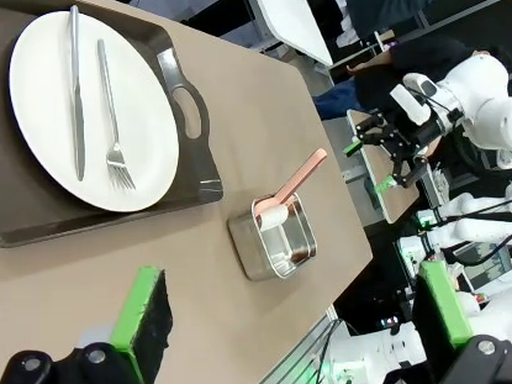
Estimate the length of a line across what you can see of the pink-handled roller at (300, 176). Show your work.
True size ≈ 13.9 cm
Endpoints: (256, 216), (326, 153)
Apparent size = √((326 - 256)² + (216 - 153)²) = 94 px
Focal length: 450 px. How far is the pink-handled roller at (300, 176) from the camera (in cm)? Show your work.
Depth = focal length × true size / apparent size = 450 × 13.9 / 94 = 66.5 cm
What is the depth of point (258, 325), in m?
0.623
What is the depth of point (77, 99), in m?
0.456
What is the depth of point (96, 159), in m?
0.462
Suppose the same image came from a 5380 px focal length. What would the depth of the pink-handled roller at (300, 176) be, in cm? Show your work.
Depth = focal length × true size / apparent size = 5380 × 13.9 / 94 = 795.6 cm
